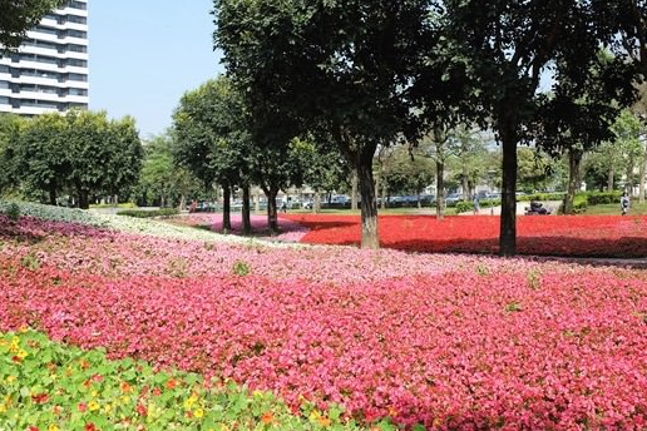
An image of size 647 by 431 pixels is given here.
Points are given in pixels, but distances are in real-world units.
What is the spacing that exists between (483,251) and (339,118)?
7218 mm

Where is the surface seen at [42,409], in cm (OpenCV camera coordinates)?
(-225, 155, 525)

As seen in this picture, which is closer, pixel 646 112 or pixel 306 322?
pixel 306 322

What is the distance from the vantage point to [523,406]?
18.8 ft

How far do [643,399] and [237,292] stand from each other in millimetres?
5879

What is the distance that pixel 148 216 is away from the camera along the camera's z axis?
56.7 metres

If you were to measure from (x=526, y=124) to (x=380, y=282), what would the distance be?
9317 millimetres

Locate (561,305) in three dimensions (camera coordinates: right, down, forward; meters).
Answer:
(3.55, 1.34, 9.57)

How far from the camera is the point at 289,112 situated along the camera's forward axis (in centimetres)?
1967

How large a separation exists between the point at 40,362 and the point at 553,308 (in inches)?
263

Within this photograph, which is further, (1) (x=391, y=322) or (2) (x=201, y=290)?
(2) (x=201, y=290)

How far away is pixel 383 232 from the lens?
28.2 m

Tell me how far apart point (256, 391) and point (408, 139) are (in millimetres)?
15707

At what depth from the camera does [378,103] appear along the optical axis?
59.2ft

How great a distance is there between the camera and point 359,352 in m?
7.11

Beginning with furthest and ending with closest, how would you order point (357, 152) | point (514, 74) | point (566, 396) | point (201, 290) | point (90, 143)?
1. point (90, 143)
2. point (357, 152)
3. point (514, 74)
4. point (201, 290)
5. point (566, 396)

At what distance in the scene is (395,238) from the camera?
25.9m

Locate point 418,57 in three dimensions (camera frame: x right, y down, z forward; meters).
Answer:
(2.73, -4.58, 18.42)

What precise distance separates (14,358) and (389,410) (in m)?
3.65

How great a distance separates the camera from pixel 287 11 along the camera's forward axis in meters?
16.3

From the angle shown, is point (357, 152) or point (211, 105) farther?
point (211, 105)

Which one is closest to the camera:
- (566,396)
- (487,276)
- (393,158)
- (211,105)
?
(566,396)

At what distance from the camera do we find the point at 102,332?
7.85 metres
